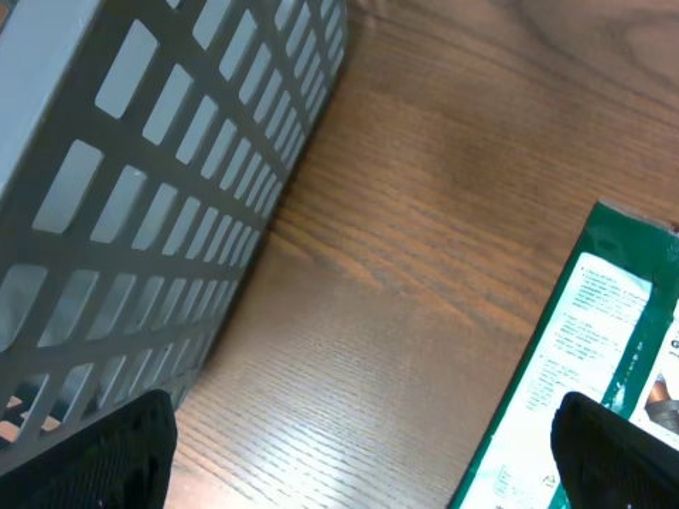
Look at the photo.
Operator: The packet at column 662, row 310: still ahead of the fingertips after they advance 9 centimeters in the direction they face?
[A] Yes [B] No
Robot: A
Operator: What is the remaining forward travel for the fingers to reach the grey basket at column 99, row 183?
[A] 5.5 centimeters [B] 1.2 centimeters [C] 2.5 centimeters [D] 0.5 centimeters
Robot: A
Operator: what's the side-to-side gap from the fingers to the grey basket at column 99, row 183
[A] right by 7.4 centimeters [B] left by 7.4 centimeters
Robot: B
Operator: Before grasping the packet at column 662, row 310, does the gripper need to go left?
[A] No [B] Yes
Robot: A
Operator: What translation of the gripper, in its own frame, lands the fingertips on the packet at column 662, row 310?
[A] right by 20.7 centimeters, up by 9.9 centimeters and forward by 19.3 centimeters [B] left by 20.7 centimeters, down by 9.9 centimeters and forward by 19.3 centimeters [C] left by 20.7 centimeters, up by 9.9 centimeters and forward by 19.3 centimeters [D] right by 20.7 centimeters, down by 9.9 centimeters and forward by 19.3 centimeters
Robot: D
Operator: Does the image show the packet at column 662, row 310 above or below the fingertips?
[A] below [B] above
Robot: B
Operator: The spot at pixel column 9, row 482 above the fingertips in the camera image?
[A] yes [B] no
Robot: B
